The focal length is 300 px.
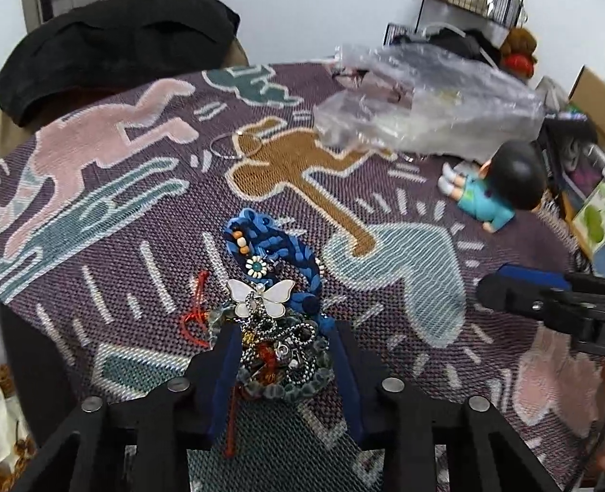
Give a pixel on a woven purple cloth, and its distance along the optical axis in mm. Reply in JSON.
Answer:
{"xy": [98, 224], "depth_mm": 194}

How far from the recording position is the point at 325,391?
0.149m

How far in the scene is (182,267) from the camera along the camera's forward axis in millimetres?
184

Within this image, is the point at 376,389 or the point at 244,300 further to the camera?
the point at 244,300

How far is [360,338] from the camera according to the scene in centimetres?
17.1

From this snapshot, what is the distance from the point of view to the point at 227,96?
329 millimetres

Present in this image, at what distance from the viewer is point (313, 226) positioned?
219mm

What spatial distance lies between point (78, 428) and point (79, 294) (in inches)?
5.78

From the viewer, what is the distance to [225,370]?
87 mm

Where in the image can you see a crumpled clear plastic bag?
[421,109]

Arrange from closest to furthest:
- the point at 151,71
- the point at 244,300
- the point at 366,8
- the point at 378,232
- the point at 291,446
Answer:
the point at 291,446
the point at 244,300
the point at 378,232
the point at 151,71
the point at 366,8

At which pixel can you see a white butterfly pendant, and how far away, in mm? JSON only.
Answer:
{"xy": [263, 297], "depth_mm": 167}

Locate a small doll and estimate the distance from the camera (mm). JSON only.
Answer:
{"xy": [493, 190], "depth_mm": 222}

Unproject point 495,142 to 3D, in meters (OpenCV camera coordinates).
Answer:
(0.208, -0.110, 0.254)

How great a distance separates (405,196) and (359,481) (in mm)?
226

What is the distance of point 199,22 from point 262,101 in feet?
0.875

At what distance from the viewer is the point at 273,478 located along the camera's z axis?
0.376 ft

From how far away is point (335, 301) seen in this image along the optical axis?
184 mm

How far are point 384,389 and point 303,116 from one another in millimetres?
315

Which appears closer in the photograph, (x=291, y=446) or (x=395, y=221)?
(x=291, y=446)

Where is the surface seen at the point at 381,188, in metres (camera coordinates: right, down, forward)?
(0.072, -0.051, 0.258)
